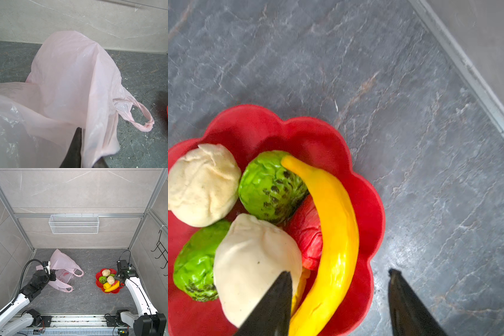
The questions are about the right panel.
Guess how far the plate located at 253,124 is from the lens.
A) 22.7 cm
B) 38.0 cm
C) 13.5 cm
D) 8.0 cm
A)
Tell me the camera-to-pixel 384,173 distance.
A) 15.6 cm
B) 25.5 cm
B)
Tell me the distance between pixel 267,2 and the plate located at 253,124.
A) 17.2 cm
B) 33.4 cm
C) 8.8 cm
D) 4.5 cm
A)
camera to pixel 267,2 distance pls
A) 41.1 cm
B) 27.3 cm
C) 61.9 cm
B)
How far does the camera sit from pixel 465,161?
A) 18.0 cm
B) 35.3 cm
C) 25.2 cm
C)
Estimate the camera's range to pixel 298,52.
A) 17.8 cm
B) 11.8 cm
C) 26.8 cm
C)
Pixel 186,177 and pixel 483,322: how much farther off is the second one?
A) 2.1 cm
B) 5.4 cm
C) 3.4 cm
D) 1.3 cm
B)
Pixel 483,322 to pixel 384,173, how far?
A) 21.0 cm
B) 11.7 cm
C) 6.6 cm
A)
